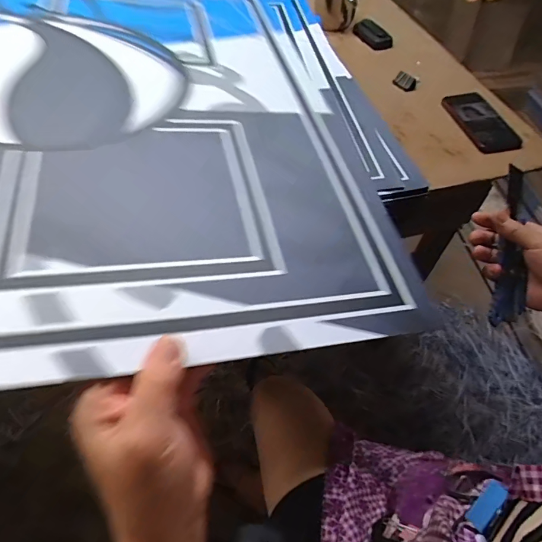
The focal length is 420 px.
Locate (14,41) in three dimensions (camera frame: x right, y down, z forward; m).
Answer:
(-0.264, -0.236, 0.435)

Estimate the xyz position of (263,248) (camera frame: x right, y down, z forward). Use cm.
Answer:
(-0.5, -1.6, 30.9)

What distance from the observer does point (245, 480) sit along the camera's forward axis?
41.89 inches

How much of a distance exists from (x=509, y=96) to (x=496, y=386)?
62.02 inches

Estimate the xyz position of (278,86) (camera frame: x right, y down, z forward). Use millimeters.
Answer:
(8, -198, 454)

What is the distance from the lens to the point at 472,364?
1243 mm

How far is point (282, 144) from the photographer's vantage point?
0.39m

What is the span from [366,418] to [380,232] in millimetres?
1003

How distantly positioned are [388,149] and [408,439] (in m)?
0.93

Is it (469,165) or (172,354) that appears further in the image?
(469,165)

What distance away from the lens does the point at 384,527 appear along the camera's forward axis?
1.579 ft

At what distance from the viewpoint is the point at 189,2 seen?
559 mm

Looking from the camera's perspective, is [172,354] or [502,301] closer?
[172,354]

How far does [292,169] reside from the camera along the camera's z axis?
0.37 m

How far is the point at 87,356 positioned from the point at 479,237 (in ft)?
1.46

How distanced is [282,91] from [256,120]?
6.3 cm

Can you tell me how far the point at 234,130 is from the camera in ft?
1.30

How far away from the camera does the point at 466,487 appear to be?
1.702 feet

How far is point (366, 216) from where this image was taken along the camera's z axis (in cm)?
34.9

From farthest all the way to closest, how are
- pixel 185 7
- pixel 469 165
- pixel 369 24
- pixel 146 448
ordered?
pixel 369 24, pixel 469 165, pixel 185 7, pixel 146 448

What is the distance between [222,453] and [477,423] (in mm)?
702

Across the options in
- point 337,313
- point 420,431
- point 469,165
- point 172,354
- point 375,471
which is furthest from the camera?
point 420,431

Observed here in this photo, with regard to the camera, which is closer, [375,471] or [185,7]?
[185,7]
